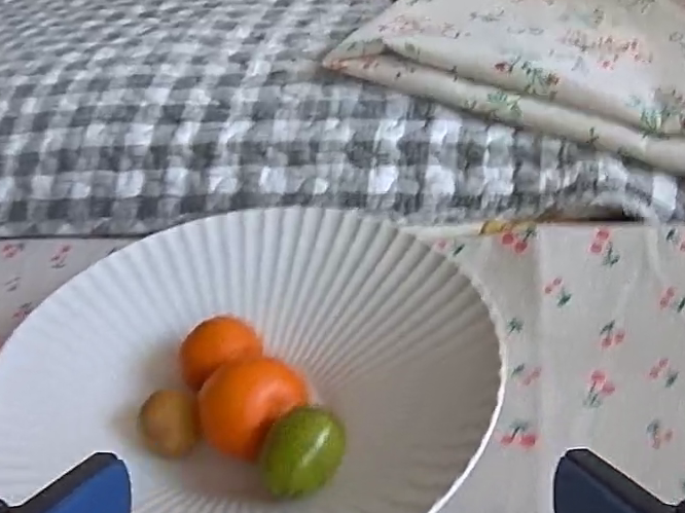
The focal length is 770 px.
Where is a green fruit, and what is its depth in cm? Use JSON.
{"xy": [304, 452], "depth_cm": 25.9}
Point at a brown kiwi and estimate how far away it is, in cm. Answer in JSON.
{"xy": [169, 424], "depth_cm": 29.3}
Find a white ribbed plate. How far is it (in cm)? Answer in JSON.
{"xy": [56, 391], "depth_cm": 31.4}
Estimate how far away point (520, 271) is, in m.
0.357
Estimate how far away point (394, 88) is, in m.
0.438
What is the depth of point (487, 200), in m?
0.390
